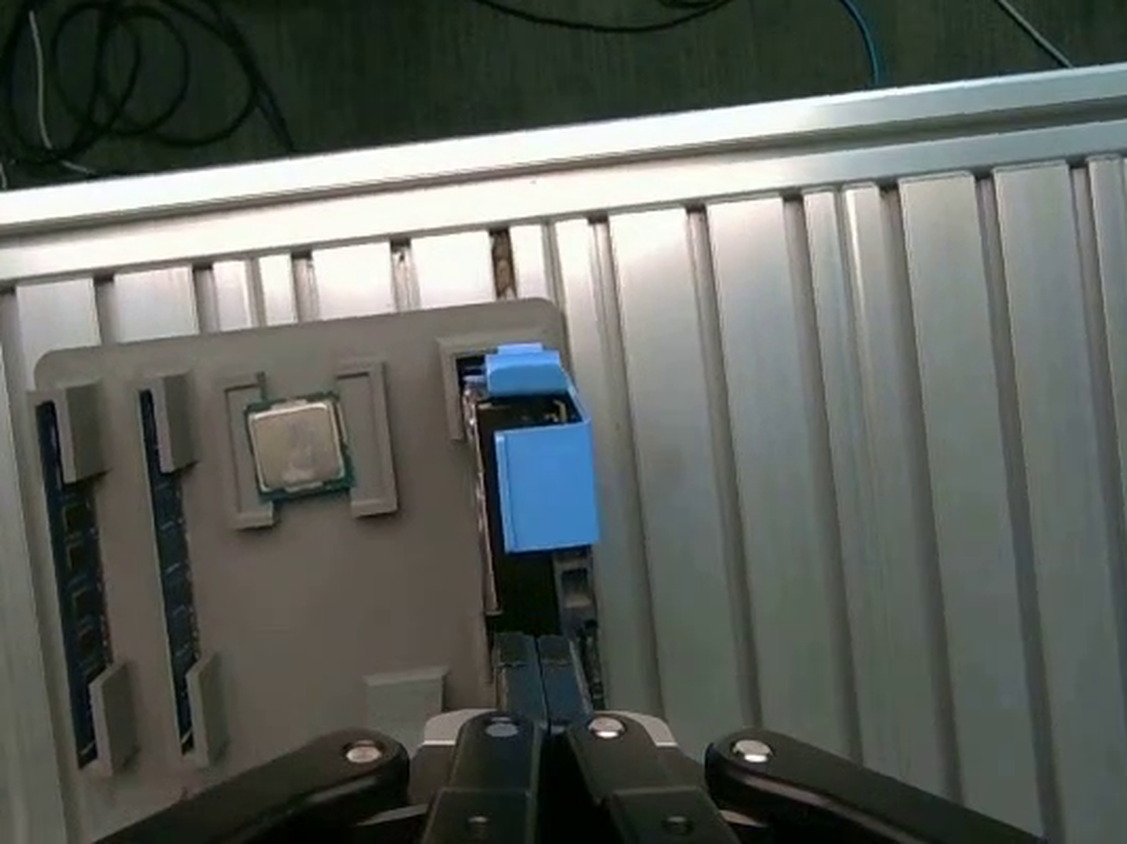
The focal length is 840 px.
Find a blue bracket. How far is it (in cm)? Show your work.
Location: (545, 463)
Endpoints: (531, 344), (555, 548)
Span in pixels = sqrt((555 - 531)^2 + (548 - 344)^2) = 205 px
True span: about 4.4 cm
Depth = focal length * true span / span in pixels = 840 * 4.4 / 205 = 18.0 cm
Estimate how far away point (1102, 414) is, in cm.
34.2
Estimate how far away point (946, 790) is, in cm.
34.3
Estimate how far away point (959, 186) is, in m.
0.339
